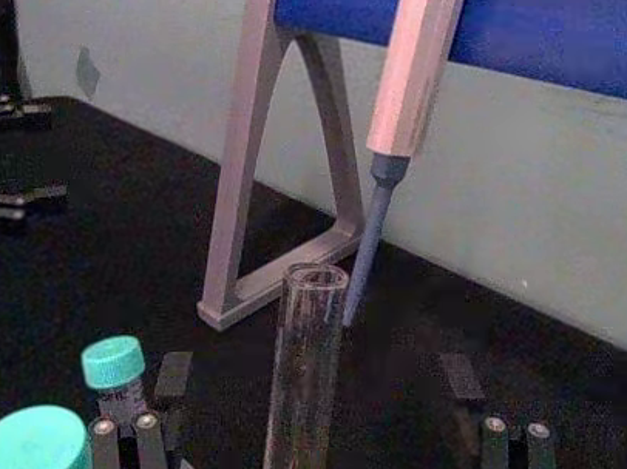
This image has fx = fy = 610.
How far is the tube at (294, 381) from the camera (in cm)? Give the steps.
Physical size ≈ 1.6 cm
Edges: (273, 379), (334, 386)
Apparent size = √((334 - 273)² + (386 - 379)²) = 61 px
Depth = focal length × physical size / apparent size = 610 × 1.6 / 61 = 16.0 cm
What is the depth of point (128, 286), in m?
0.47
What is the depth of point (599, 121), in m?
0.37
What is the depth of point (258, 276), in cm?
45.4
